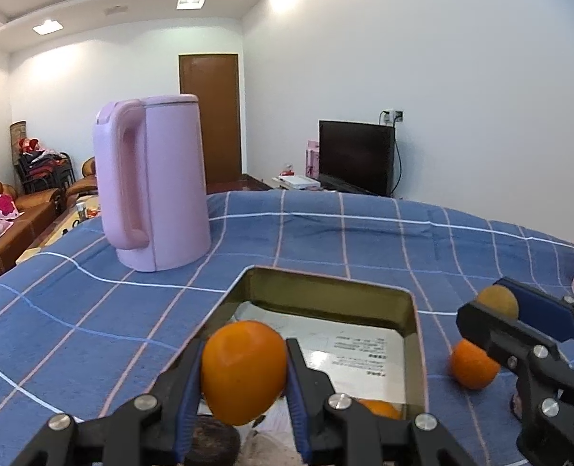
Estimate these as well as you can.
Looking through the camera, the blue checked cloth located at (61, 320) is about 8.6 inches away.
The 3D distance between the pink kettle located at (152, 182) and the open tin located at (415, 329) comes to 11.6 inches.
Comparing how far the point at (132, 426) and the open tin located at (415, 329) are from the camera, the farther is the open tin located at (415, 329).
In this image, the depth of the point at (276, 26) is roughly 107.3 inches.
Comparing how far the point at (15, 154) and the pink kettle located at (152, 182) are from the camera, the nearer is the pink kettle located at (152, 182).
